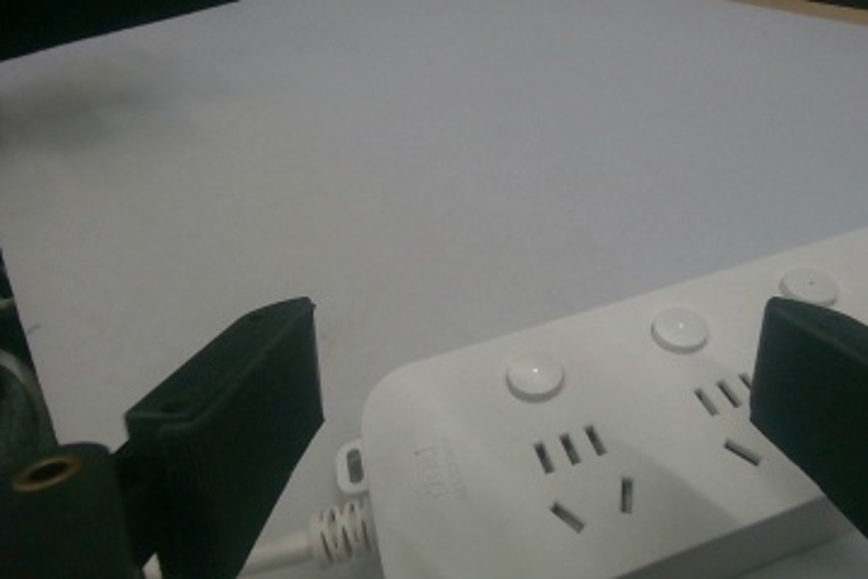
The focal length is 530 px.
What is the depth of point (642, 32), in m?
0.378
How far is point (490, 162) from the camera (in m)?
0.267
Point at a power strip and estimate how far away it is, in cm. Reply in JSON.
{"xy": [572, 459], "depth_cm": 11.4}
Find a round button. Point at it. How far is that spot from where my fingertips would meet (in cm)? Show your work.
Where the fingertips would meet: pixel (518, 319), depth ~ 11.2 cm
Round button: pixel (678, 326), depth ~ 13.6 cm
Forward = object depth - fingertip depth = 13.6 - 11.2 = 2.4 cm
Right of the fingertips ~ 4.4 cm
Down from the fingertips ~ 0.3 cm
Straight-line distance = sqrt(forward**2 + right**2 + down**2) = sqrt(2.4**2 + 4.4**2 + 0.3**2) = 5.0 cm
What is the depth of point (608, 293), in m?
0.192
